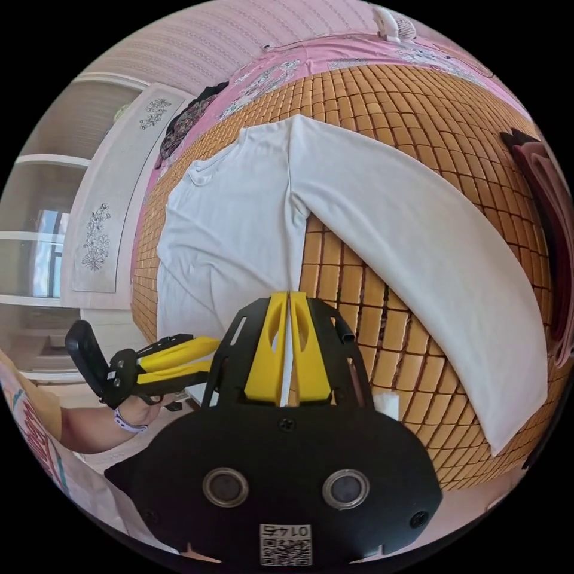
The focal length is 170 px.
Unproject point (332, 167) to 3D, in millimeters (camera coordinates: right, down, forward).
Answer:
(56, -156, 171)

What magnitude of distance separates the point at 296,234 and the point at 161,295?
0.43m

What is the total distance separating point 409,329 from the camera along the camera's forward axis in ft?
0.42

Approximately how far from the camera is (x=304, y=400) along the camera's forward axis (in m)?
0.06

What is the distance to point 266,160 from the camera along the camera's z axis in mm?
225

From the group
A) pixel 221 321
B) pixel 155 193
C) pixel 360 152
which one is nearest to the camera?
pixel 360 152

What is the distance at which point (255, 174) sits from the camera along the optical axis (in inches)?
9.31

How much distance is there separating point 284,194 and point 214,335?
243mm

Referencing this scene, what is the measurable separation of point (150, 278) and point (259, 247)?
54.0 centimetres

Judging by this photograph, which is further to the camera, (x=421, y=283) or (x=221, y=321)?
(x=221, y=321)

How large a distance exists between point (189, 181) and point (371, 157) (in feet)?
1.45

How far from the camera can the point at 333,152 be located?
0.554 ft

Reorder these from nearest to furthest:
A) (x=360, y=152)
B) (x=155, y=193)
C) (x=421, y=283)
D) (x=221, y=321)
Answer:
(x=421, y=283) → (x=360, y=152) → (x=221, y=321) → (x=155, y=193)

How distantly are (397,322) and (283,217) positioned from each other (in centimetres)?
17.9

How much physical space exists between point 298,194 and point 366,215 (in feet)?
0.28

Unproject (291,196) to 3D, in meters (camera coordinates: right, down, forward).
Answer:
(0.005, -0.122, 0.193)

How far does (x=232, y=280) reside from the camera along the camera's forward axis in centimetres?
24.3

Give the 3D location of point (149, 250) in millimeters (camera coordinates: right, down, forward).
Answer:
(-571, -171, 540)

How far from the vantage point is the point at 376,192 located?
0.476 feet

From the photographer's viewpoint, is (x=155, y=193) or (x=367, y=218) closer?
(x=367, y=218)

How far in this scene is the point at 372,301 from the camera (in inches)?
5.78

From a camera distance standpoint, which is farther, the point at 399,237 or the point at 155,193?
the point at 155,193

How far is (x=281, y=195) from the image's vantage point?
207 mm
